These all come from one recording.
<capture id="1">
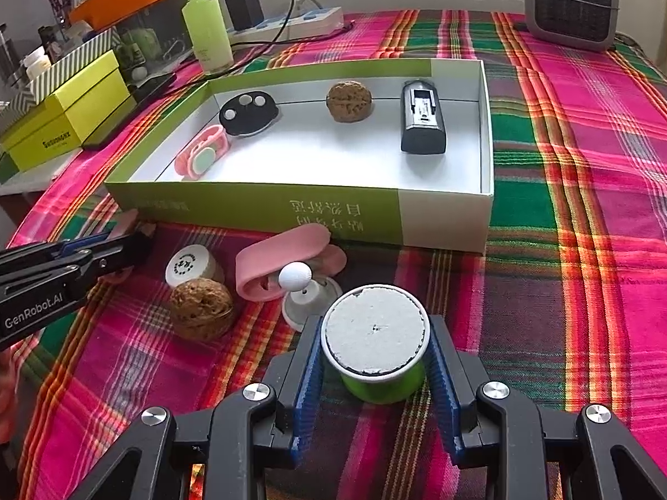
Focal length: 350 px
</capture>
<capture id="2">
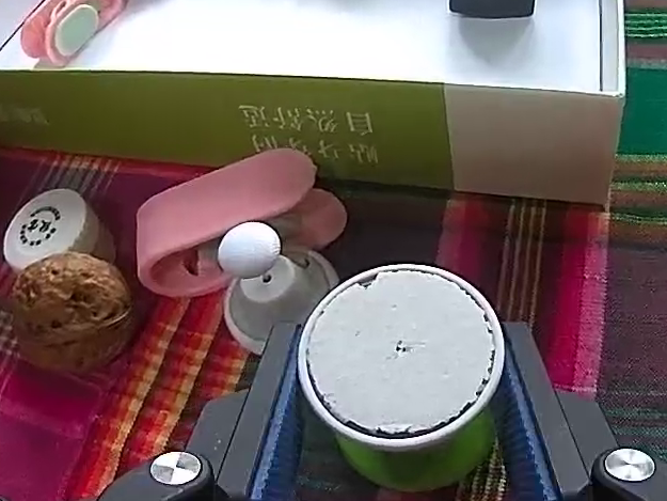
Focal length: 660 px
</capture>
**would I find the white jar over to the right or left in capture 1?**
left

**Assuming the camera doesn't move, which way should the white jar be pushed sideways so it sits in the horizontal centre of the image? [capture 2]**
right

